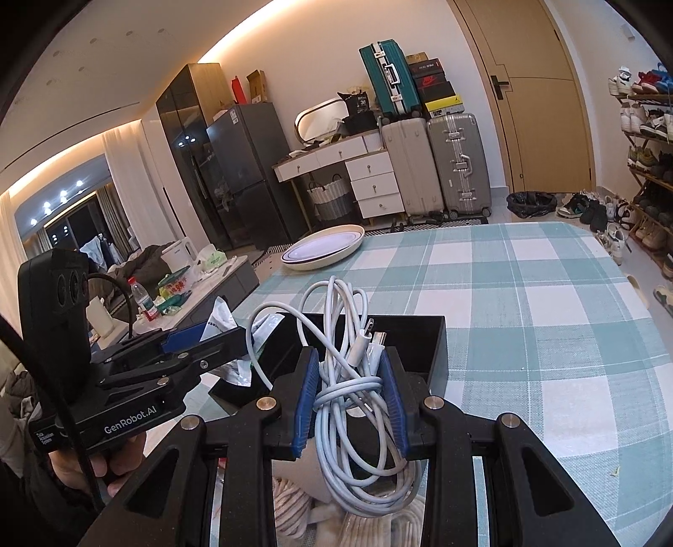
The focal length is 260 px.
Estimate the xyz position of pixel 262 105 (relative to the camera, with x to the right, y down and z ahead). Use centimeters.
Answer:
(-82.4, -176.2, 188.4)

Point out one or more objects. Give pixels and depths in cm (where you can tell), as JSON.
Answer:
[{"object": "cluttered side table", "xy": [199, 295], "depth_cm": 93.9}, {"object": "coiled white charging cable", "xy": [348, 378]}]

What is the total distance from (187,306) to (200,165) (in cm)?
221.6

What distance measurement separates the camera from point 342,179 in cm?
197.4

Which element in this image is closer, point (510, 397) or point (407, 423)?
point (407, 423)

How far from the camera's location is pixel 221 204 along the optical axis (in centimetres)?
248.8

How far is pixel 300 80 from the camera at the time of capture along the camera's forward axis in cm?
177.4

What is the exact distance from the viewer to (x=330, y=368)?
0.113 m

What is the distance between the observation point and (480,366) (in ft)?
0.718

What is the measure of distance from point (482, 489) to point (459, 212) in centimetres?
179.6

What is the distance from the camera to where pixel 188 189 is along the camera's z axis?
8.262 feet

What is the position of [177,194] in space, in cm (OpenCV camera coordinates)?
(-217.9, -123.3, 258.8)

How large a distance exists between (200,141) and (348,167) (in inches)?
68.11

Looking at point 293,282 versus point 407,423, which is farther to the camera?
point 293,282

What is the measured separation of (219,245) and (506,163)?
128.19 inches

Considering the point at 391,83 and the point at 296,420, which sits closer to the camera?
the point at 296,420

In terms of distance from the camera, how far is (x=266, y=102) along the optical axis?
6.297ft

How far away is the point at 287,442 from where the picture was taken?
0.064 meters
